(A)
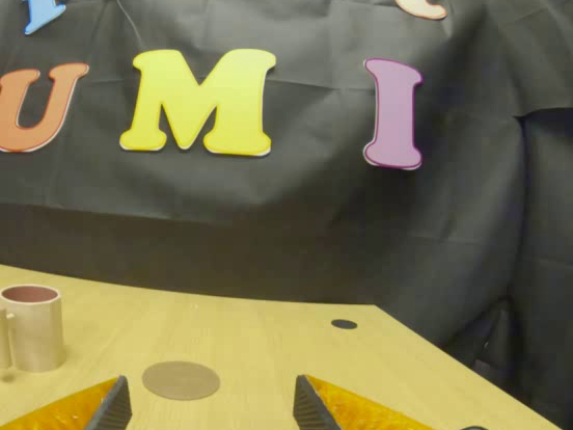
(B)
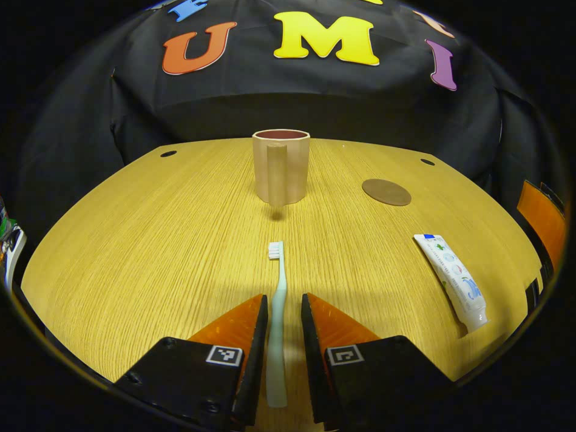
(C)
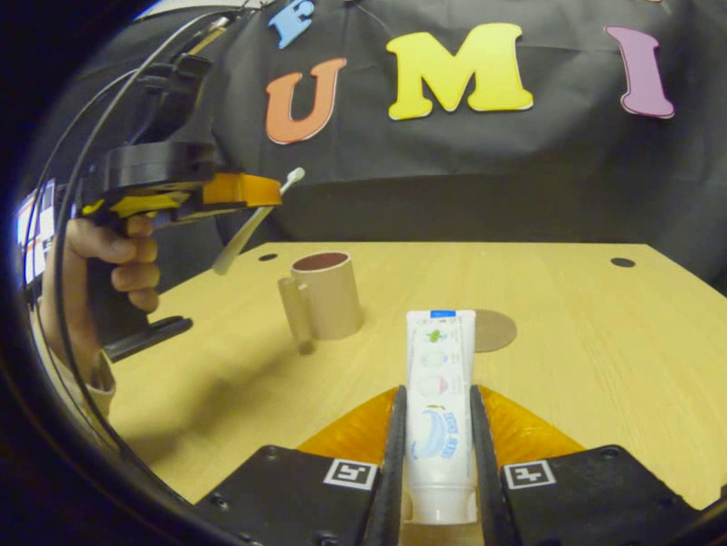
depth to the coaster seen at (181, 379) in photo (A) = 13.8 in.
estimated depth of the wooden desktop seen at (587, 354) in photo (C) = 9.2 in.
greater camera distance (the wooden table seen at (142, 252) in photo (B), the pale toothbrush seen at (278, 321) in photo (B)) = The wooden table.
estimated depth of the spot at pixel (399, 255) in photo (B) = 7.2 in.
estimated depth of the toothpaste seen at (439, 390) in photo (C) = 4.9 in.
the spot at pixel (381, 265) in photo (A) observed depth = 29.9 in.
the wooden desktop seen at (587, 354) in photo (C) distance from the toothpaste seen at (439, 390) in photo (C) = 9.1 in.
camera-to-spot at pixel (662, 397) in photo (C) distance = 5.2 in.
